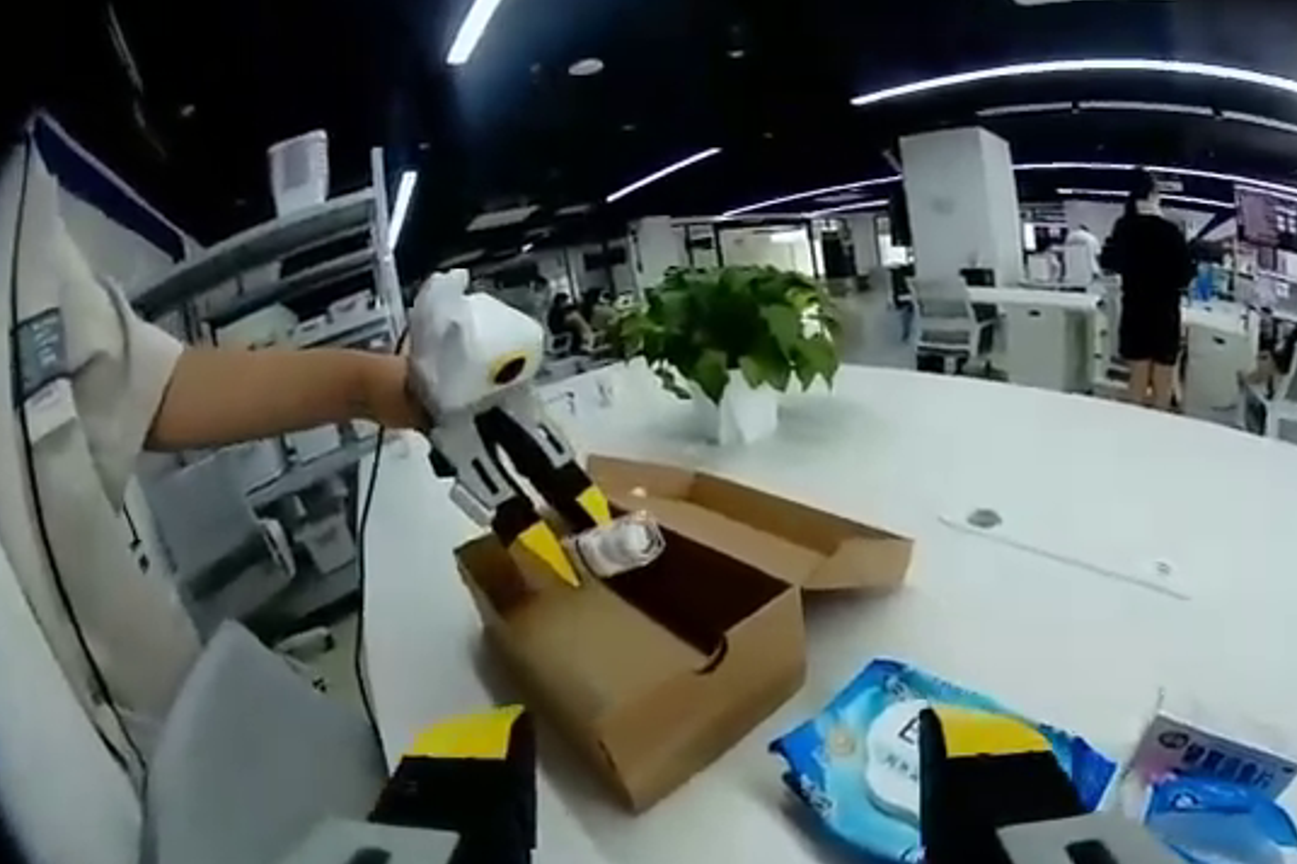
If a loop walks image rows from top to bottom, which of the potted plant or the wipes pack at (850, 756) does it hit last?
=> The wipes pack
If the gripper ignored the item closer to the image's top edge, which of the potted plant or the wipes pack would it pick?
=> The wipes pack
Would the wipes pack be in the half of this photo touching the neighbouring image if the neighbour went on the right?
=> Yes
